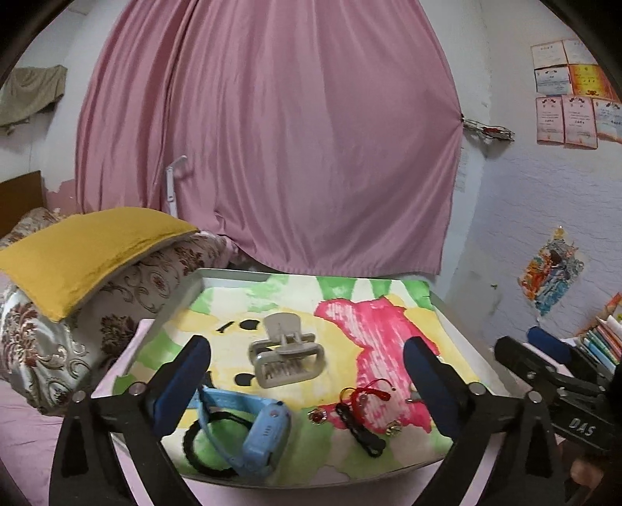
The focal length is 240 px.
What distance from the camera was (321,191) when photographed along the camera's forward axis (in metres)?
1.12

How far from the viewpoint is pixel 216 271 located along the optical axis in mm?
297

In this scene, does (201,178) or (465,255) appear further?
(465,255)

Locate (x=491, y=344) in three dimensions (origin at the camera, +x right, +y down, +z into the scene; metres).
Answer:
(0.955, 0.379, 0.931)

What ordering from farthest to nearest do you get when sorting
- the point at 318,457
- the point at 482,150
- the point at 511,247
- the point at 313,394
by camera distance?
the point at 482,150, the point at 511,247, the point at 313,394, the point at 318,457

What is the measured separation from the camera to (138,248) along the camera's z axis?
1.450ft

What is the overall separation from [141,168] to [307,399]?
57.11 inches

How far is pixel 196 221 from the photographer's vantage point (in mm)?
1174

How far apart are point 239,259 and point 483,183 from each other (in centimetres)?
151.5

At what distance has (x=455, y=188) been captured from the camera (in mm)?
1127

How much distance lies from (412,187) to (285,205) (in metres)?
0.66

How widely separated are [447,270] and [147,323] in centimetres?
155.4

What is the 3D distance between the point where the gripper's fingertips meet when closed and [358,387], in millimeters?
105

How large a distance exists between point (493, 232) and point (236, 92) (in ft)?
5.04

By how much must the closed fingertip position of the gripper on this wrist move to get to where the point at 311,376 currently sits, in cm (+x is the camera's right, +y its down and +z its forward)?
(0.4, 5.9, 6.8)

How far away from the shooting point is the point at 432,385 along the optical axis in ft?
0.26

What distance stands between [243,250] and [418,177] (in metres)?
1.00

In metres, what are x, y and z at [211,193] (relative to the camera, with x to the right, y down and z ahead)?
(-0.506, -0.411, 1.142)

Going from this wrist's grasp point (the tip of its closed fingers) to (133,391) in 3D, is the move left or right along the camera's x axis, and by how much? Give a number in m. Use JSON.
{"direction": "left", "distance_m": 0.062}

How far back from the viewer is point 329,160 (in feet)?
3.42

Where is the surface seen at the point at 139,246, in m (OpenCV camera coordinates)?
(-0.383, -0.056, 0.447)

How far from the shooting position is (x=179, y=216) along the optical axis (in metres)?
1.15

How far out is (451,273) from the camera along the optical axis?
1354 mm

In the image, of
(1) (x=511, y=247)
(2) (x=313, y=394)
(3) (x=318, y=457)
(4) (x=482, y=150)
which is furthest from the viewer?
(4) (x=482, y=150)

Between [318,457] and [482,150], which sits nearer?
[318,457]

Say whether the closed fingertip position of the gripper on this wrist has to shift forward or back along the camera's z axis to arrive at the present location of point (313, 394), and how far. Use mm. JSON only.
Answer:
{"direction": "forward", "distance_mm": 53}

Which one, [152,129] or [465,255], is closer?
[152,129]
